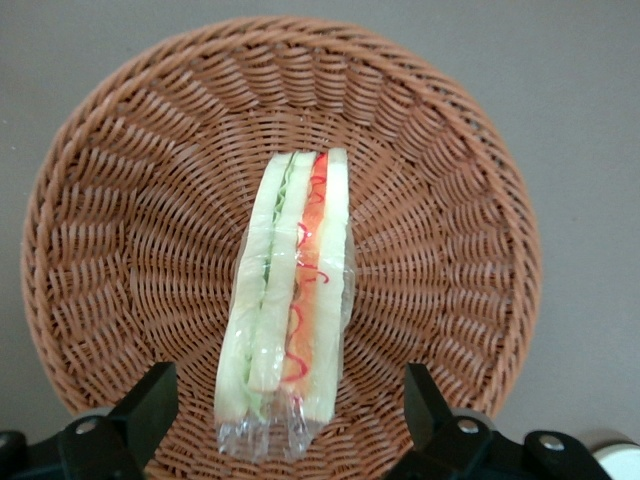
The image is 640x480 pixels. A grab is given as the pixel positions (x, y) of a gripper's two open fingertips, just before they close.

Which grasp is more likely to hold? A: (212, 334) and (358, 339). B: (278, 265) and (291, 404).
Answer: A

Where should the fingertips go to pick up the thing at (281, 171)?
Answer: [[185, 341], [385, 330]]

